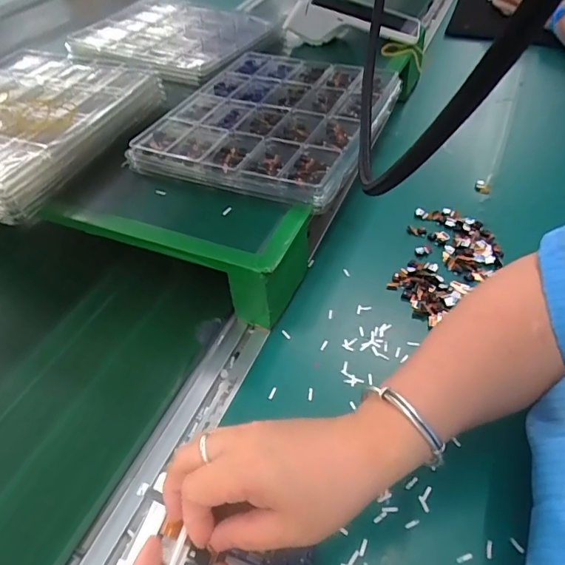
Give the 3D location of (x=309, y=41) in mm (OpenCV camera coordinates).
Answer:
(45, -398, 767)

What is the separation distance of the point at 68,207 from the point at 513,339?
1.358 feet

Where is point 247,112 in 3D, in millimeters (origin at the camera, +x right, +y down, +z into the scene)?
(-43, -207, 562)

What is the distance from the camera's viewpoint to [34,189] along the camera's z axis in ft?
1.509

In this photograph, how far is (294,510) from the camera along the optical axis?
0.807ft

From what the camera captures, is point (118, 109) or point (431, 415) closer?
point (431, 415)

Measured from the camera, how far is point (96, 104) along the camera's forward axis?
1.867 ft

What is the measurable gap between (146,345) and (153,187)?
198 mm

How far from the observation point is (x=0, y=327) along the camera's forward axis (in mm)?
583

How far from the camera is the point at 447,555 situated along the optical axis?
31.7cm

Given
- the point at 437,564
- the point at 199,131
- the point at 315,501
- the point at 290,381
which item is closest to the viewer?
the point at 315,501

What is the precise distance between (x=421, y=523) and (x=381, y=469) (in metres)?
0.112

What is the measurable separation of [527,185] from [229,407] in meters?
0.741

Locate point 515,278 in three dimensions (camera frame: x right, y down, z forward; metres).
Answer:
(0.157, -0.003, 0.313)

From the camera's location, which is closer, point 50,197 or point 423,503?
point 423,503

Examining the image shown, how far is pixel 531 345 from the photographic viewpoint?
0.923ft

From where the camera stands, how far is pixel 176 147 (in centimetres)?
50.1

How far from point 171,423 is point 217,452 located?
5.65 inches

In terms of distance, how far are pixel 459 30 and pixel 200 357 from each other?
2.851ft

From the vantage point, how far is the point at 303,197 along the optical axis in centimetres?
43.5

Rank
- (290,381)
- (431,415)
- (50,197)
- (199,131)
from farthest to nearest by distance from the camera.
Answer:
(199,131) → (50,197) → (290,381) → (431,415)

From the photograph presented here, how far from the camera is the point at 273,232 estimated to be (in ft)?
1.360

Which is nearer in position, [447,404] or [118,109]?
[447,404]
